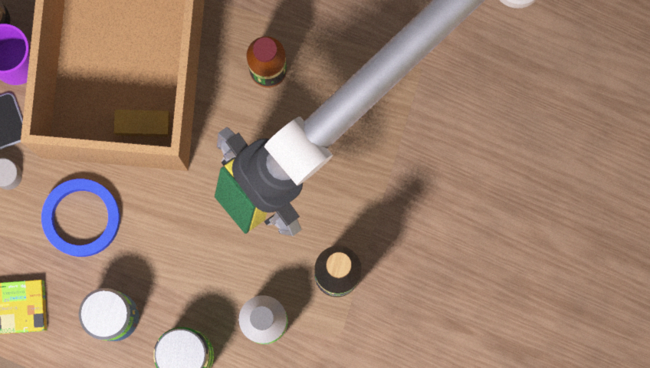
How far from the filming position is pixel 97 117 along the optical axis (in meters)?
2.452

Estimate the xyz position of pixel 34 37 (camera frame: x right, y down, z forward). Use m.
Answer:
(-0.368, -0.186, 2.294)

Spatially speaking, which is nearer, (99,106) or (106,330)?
(106,330)

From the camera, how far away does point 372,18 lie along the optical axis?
2.471 m

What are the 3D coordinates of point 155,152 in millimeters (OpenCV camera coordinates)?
(-213, -39, 2279)

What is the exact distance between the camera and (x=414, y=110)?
2458mm

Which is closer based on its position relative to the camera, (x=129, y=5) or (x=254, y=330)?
(x=254, y=330)

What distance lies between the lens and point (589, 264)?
2.437m

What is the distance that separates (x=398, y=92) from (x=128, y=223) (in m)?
0.407

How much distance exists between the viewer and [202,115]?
2.456 meters

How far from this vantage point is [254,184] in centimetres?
211.6

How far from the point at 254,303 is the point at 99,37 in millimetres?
440

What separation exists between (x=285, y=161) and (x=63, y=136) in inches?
21.45

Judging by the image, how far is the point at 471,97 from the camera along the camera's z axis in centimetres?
246.0

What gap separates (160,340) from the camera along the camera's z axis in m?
2.291

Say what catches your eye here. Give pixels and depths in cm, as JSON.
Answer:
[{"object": "bottle", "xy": [267, 61], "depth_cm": 231.6}]

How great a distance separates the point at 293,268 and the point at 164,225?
7.26 inches
